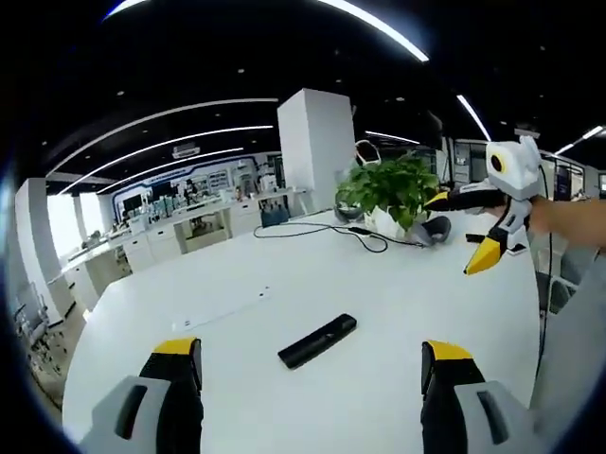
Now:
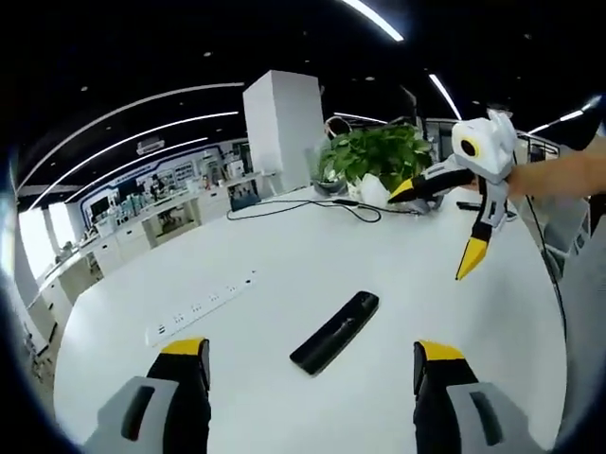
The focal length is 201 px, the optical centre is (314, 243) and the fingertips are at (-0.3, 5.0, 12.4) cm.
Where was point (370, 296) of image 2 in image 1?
[350, 319]
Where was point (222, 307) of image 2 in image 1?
[234, 315]
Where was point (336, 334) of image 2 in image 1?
[315, 344]
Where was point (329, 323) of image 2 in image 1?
[313, 334]
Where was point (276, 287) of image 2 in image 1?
[282, 302]
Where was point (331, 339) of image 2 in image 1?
[311, 346]
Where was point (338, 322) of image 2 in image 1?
[319, 335]
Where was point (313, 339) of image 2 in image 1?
[298, 344]
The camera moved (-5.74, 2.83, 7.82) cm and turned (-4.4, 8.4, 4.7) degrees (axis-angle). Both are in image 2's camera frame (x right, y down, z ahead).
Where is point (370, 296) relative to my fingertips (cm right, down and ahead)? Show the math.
Same point in image 1: (350, 319)
Lens distortion: small
With the camera's turn undone = (350, 319) rotated by (4.4, -8.4, -4.7) degrees = (325, 299)
Disparity in x = 325 - 370 = -45 px
Pixels from centre = 325 - 314 = 11 px
Depth = (focal length * move right - pixels from centre * move ahead) / disparity = (201 * (-5.74) - 11 * 7.82) / (-45) = (-1153.74 - 86.02) / (-45) = -1239.76 / (-45) = 27.6 cm
Right of the camera ≈ 8.2 cm
Down from the camera ≈ 7.8 cm
From the fingertips = (right, down, depth) - fingertips = (8.2, 7.8, 27.6) - (-0.3, 5.0, 12.4) = (8.5, 2.8, 15.2) cm
If I closed now, would that point be between the fingertips? no
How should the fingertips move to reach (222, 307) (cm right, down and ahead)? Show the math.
Same point in image 1: (234, 315)
Lens distortion: too large to triangulate
Depth by eye ≈ 31.6 cm
Right of the camera ≈ -16.2 cm
Down from the camera ≈ 11.5 cm
From the fingertips = (right, down, depth) - fingertips = (-16.2, 11.5, 31.6) - (-0.3, 5.0, 12.4) = (-15.9, 6.5, 19.2) cm
If I closed now, would that point be between the fingertips? no
